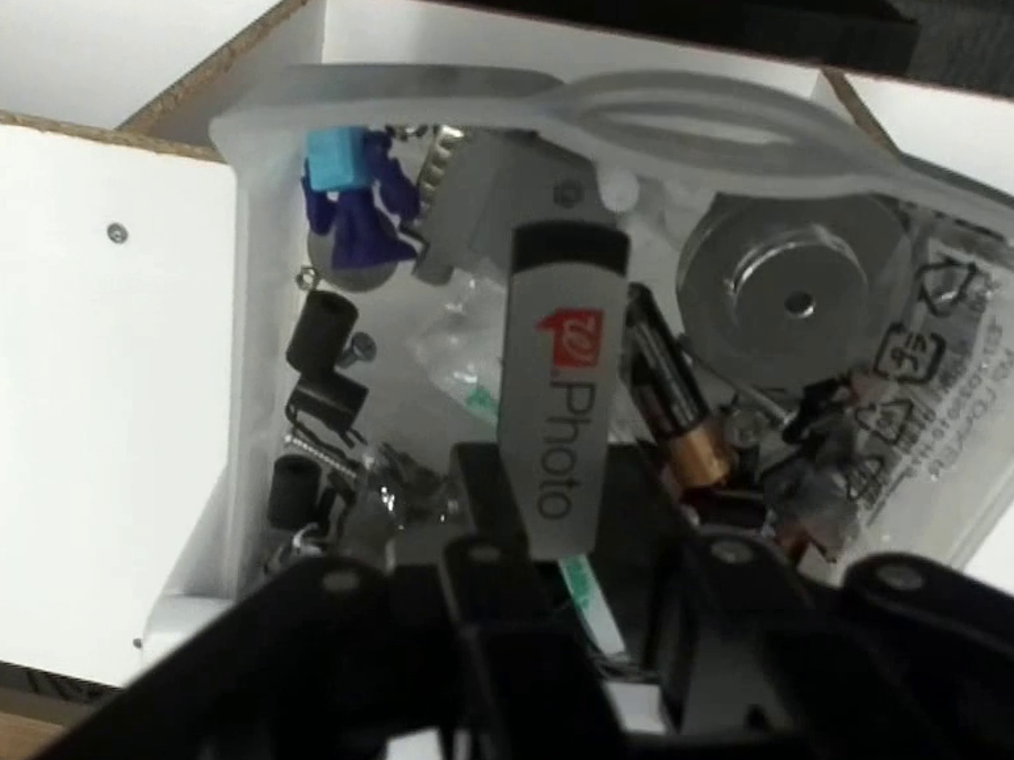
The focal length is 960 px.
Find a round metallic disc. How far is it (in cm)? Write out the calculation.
Location: (796, 264)
Endpoints: (678, 292), (908, 292)
Apparent size = 908 - 678 = 230 px
Physical size ≈ 4.1 cm
Distance from the camera = focal length · physical size / apparent size = 960 · 4.1 / 230 = 17.1 cm
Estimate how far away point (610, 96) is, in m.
0.156
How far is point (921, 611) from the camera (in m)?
0.110
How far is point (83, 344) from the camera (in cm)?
35.8
